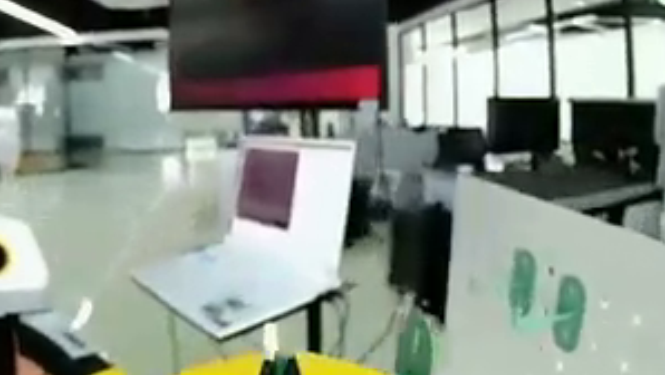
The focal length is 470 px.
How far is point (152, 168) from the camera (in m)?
5.510
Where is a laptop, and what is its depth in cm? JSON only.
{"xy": [273, 264], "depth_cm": 87.0}
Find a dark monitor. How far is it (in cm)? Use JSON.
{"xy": [525, 123], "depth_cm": 266.1}
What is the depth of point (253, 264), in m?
0.873
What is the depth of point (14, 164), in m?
5.781
